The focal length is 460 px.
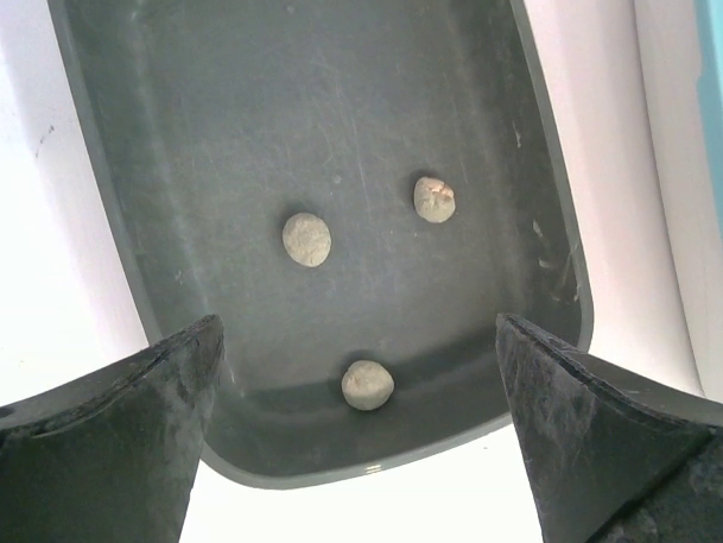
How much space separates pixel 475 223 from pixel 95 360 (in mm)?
279

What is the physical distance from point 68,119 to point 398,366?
0.910ft

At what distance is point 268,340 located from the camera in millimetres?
320

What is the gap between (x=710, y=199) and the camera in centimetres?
26.9

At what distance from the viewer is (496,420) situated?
0.28 metres

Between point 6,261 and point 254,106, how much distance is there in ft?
0.63

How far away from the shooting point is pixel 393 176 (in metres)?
0.32

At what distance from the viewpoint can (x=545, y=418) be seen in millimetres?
110

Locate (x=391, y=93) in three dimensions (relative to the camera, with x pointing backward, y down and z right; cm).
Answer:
(-31.9, -12.4, 2.1)

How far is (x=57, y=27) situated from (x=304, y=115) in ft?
0.47

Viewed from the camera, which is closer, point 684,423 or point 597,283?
point 684,423

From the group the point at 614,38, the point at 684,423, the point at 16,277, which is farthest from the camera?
the point at 614,38

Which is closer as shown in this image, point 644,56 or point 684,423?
point 684,423

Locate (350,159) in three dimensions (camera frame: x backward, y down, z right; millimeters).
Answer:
(-319, -77, -7)

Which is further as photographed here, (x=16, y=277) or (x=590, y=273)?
(x=590, y=273)

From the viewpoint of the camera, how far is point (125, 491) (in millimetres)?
90

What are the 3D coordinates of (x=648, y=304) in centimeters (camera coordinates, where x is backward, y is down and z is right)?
(-34.8, 2.5, 21.9)

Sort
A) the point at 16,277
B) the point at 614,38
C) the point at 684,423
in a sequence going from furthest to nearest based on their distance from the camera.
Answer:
1. the point at 614,38
2. the point at 16,277
3. the point at 684,423

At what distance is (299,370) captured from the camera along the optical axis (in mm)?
323

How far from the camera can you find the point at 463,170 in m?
0.33

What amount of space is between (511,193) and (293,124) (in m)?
0.16

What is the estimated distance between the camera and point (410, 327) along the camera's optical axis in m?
0.33

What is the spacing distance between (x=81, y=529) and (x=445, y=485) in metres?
0.30
